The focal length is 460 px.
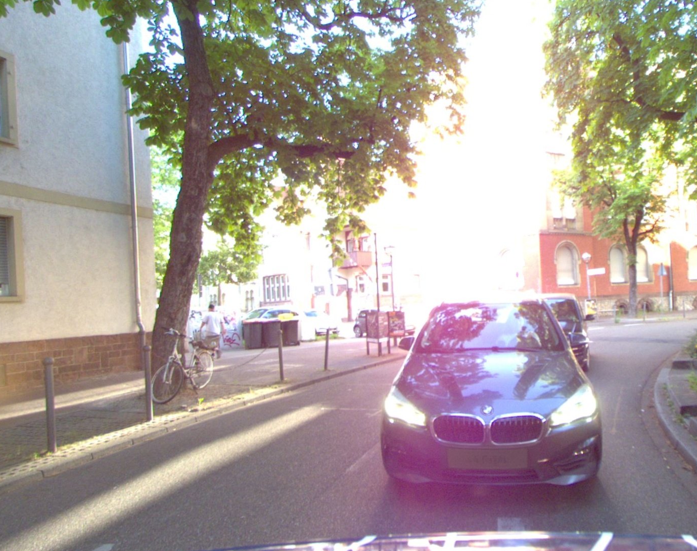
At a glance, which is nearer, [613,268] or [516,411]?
[516,411]

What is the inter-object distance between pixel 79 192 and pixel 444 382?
1046 centimetres

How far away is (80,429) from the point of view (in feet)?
24.5

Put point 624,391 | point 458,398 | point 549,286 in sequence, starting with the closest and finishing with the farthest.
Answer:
point 458,398 < point 624,391 < point 549,286

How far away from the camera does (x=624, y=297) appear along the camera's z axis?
2651 centimetres

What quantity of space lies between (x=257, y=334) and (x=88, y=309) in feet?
23.2

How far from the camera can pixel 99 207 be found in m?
12.0

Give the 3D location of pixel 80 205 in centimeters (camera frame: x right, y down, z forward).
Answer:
(-552, -147, 1171)

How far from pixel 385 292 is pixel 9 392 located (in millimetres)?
34297

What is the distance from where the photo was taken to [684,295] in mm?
26751

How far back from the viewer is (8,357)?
10.3 m

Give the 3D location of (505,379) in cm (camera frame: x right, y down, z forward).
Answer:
(132, 86, 358)

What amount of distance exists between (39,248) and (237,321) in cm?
888

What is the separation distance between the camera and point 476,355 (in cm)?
509

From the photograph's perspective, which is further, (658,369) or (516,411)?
(658,369)

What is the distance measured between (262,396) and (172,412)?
1.51 meters

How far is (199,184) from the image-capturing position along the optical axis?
29.4 feet

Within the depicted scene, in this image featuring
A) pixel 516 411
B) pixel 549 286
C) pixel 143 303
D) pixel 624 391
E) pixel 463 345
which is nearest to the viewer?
pixel 516 411

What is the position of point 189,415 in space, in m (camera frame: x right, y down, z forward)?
(-2.30, 2.17, 7.69)

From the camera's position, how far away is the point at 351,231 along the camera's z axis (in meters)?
13.3

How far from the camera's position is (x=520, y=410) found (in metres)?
3.14

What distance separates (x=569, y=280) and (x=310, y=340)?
15694 mm
